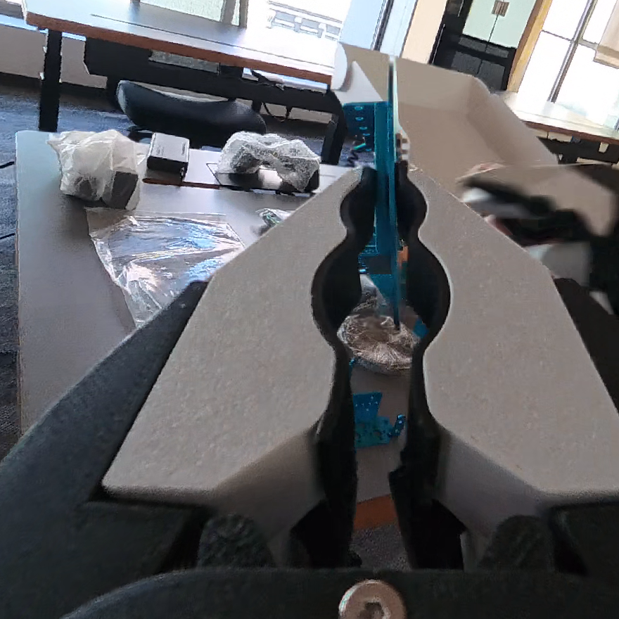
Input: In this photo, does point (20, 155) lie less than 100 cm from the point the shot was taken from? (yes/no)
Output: Yes
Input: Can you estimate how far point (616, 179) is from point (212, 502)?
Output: Best guess: 26.2 cm.
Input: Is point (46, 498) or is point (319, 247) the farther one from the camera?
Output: It's point (319, 247).
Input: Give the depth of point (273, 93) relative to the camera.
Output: Point (273, 93) sits about 177.3 cm away.
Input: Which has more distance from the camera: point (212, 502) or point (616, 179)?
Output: It would be point (616, 179).
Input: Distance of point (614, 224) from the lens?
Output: Approximately 25.7 cm.
